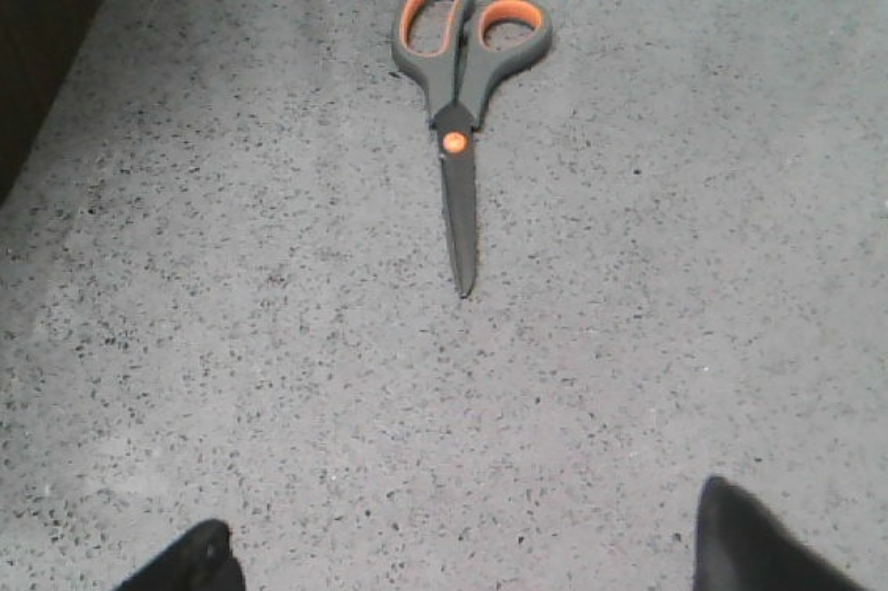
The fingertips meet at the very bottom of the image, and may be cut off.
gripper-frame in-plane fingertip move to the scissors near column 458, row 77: 1 cm left, then 7 cm up
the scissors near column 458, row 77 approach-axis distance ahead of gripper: 30 cm
